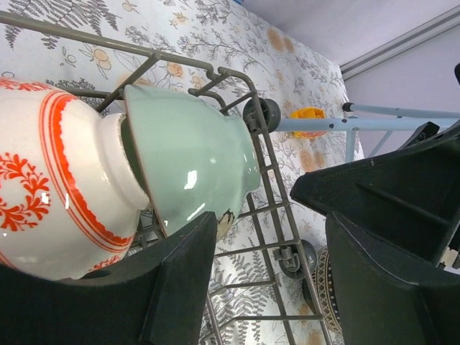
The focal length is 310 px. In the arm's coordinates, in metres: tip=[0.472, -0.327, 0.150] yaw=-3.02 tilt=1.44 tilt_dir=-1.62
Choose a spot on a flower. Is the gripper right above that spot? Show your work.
Flower: at (276, 42)
Spot straight below the gripper: (129, 255)
Gap right in the picture ≈ 0.152 m
Gap up in the picture ≈ 0.363 m
Picture right, in the arm's axes = (cos(yaw), sin(yaw)) = (cos(-3.02), sin(-3.02)) = (-0.993, -0.121)
Picture up, in the arm's axes = (-sin(yaw), cos(yaw)) = (0.121, -0.993)
Move = gap right × picture right + gap up × picture up = 0.152 × (-0.993, -0.121) + 0.363 × (0.121, -0.993) = (-0.107, -0.379) m
Target = tip + move = (0.472, -0.327) + (-0.107, -0.379) = (0.365, -0.706) m
Distance to move = √((-0.107)² + (-0.379)²) = 0.394 m
Lined up (within 0.02 m)? 0.394 ≥ 0.02, so no
